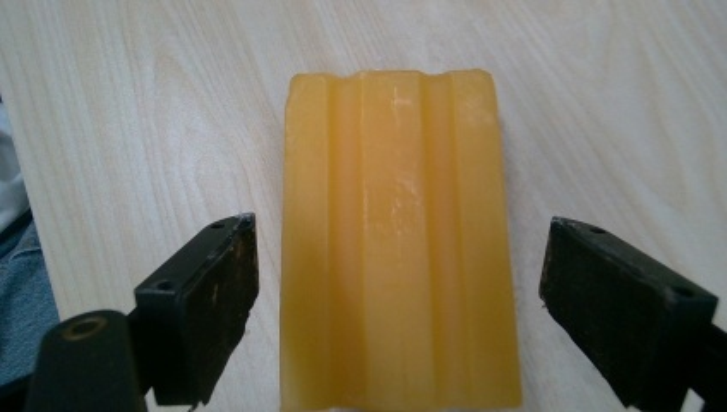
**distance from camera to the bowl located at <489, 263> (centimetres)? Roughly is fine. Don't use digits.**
Not in frame

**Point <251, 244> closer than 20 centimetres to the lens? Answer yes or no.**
Yes

